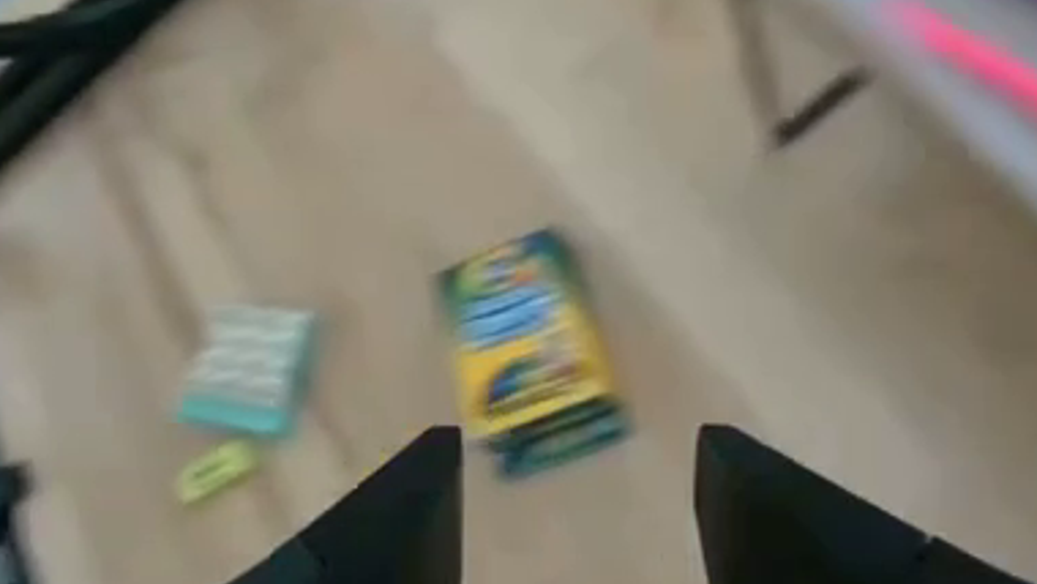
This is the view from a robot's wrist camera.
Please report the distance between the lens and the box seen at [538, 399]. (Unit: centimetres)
43.7
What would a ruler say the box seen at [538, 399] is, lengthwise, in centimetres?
11.7
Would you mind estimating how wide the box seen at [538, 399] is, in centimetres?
7.7
